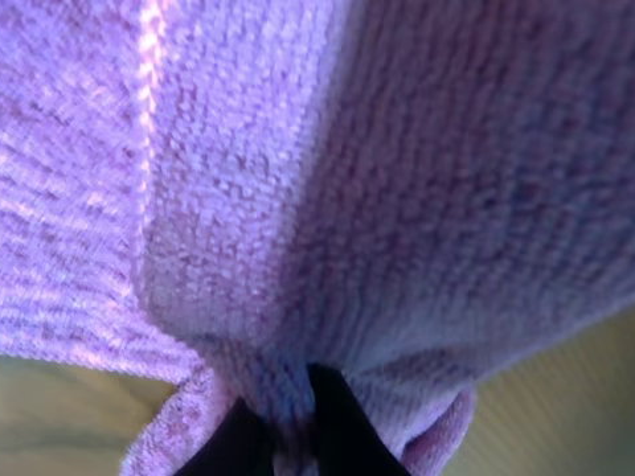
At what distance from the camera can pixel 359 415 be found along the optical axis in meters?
0.07

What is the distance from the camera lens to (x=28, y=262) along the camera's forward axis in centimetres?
9.4

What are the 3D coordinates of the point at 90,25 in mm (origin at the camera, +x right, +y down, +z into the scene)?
(-41, -39, 75)

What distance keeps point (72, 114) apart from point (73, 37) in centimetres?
1.4

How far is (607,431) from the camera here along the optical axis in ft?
0.67

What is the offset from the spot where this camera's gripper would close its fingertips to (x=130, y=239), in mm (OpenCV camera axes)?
(-39, -34, 3)

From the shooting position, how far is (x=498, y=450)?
18.9cm

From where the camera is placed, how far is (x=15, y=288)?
96 millimetres

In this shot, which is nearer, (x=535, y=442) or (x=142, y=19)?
(x=142, y=19)

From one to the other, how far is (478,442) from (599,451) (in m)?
0.08

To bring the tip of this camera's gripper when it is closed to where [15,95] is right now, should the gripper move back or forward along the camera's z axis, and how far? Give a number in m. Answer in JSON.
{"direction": "back", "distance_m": 0.018}

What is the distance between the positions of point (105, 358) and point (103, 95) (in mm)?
71

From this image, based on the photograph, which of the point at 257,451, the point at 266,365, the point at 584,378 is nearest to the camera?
the point at 257,451

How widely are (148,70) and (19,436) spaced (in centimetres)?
11.4

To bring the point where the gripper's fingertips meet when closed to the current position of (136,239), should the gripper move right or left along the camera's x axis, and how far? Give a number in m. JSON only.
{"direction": "left", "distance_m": 0.037}

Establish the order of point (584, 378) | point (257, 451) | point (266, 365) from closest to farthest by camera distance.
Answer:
point (257, 451), point (266, 365), point (584, 378)

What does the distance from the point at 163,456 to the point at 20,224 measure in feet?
0.28

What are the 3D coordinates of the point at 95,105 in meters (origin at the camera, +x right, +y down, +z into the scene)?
(-0.044, -0.026, 0.082)

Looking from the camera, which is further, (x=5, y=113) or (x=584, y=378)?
(x=584, y=378)

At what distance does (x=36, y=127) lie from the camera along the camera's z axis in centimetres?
8.1

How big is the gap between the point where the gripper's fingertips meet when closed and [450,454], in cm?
8.1

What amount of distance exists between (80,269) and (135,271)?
13 mm

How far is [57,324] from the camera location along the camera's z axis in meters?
0.10

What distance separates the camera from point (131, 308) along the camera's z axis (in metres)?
0.11

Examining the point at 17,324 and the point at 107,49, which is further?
the point at 17,324

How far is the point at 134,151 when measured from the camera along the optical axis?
3.48 inches

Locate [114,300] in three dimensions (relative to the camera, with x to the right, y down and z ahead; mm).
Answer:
(-52, 16, 106)
